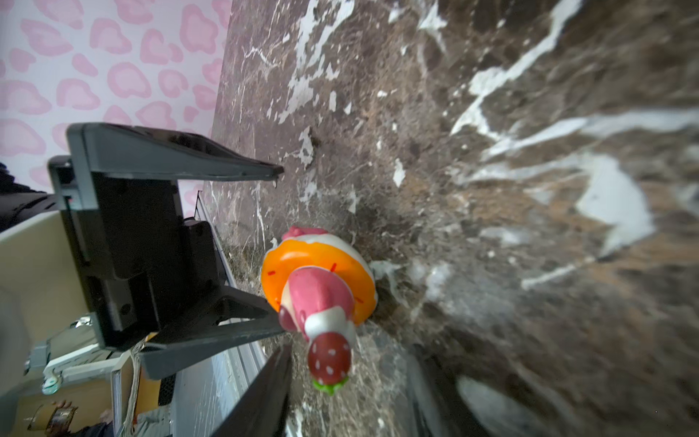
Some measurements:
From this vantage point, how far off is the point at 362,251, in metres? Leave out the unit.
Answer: 0.133
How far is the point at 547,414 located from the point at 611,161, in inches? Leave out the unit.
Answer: 2.6
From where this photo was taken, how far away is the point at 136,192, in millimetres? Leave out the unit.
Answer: 132
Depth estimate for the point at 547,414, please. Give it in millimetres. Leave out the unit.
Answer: 68
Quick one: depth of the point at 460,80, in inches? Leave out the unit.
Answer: 3.8
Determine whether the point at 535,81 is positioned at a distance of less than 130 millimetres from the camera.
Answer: yep
